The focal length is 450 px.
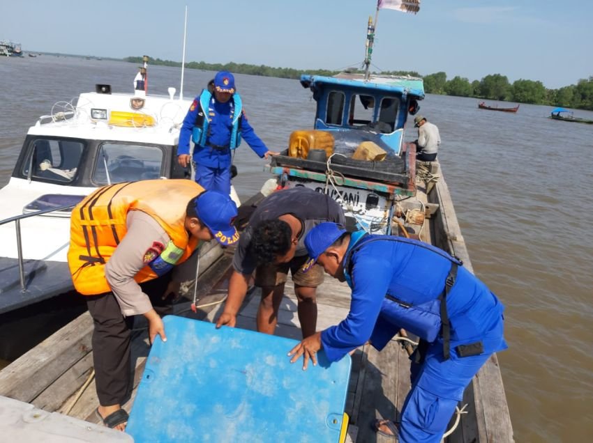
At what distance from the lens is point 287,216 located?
2684 mm

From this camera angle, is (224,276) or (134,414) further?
(224,276)

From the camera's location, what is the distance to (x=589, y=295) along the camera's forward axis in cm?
780

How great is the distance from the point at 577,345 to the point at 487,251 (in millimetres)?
3274

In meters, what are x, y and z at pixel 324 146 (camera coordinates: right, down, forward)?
(0.37, -0.99, 5.95)

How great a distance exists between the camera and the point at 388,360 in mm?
3615

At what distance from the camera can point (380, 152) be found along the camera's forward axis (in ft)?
18.9

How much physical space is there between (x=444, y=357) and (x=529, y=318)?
17.8 ft

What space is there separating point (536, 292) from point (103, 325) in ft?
24.2

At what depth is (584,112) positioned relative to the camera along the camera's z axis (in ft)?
254

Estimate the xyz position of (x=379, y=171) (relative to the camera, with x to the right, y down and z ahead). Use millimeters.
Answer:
(963, -576, 5203)

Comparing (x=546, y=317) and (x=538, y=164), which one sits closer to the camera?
(x=546, y=317)

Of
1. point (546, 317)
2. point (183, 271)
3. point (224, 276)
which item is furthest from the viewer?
point (546, 317)

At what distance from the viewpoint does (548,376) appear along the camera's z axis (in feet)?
18.6

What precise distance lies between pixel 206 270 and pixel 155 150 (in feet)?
4.98

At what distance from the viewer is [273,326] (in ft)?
11.1

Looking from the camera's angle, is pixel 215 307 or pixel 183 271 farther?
pixel 215 307

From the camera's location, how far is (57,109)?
1852 centimetres

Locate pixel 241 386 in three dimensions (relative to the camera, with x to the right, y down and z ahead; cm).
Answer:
(-25, 75, 204)

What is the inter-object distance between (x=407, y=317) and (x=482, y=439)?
37.2 inches

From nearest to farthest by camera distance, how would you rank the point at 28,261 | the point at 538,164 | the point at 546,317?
the point at 28,261 < the point at 546,317 < the point at 538,164

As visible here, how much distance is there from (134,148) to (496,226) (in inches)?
349

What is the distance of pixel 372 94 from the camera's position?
688 centimetres
